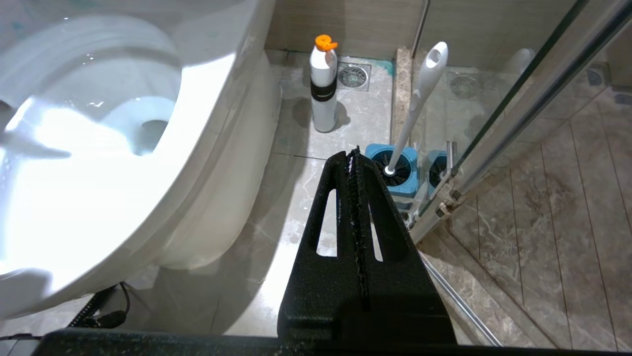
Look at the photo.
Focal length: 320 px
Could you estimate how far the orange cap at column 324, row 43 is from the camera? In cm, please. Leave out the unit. 59.5
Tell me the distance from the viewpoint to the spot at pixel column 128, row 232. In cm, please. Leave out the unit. 31.5
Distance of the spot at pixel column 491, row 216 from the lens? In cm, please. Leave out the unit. 69.3
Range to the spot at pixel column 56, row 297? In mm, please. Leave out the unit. 301
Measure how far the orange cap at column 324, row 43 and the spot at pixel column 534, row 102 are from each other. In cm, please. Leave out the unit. 42.8
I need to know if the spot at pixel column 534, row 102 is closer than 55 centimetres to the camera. Yep
